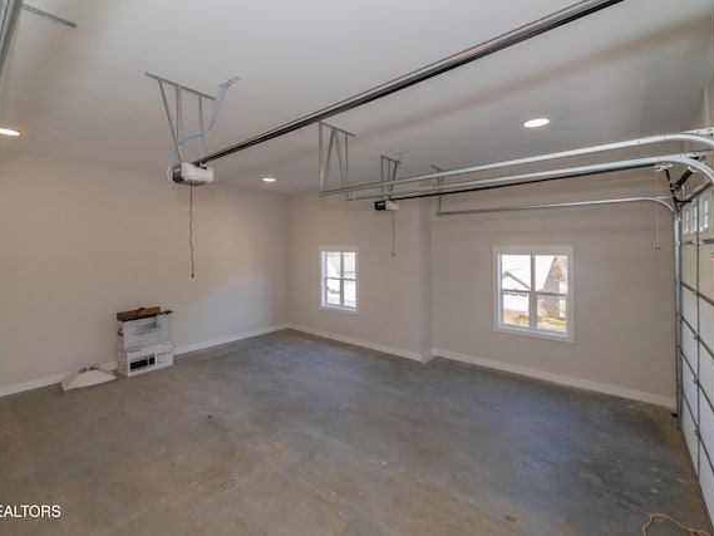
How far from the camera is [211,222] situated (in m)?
5.81

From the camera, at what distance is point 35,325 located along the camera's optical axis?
4.12 m

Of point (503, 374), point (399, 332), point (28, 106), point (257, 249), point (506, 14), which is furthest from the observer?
point (257, 249)

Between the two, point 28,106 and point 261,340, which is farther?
point 261,340

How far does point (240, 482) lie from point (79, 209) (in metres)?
4.16

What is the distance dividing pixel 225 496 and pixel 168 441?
1.02m

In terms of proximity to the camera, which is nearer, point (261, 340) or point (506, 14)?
point (506, 14)

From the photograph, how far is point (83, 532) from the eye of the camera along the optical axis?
202 cm

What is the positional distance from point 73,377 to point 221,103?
407 cm

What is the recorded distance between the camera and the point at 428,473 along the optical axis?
2622 mm

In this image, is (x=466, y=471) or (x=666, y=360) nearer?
(x=466, y=471)

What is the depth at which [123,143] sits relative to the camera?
140 inches

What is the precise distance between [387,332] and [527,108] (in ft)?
12.7

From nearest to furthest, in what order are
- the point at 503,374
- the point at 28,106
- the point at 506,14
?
the point at 506,14, the point at 28,106, the point at 503,374

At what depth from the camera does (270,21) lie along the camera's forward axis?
1.64m

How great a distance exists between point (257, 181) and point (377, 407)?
4.03 m

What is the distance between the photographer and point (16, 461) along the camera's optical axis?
2.70 metres

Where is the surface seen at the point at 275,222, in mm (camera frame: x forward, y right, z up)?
(6912, -1679, 918)

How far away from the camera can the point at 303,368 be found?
4.86 meters

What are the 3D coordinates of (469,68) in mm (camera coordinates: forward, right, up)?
(2087, 680, 1210)

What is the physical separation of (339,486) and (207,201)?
4899 millimetres

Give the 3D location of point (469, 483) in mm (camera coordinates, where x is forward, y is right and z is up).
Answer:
(2520, 822, -1583)

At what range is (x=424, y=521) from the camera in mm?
2165
